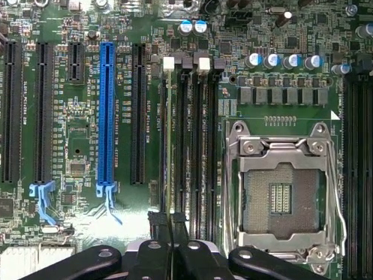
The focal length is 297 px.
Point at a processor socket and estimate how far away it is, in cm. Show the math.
Position in the image: (281, 191)
Edge pixels: (224, 196), (338, 198)
Apparent size = √((338 - 224)² + (198 - 196)²) = 114 px
Physical size ≈ 7.5 cm
Distance from the camera = focal length · physical size / apparent size = 297 · 7.5 / 114 = 19.5 cm
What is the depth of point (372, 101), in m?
0.200
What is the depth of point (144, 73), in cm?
19.4
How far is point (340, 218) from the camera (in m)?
0.193
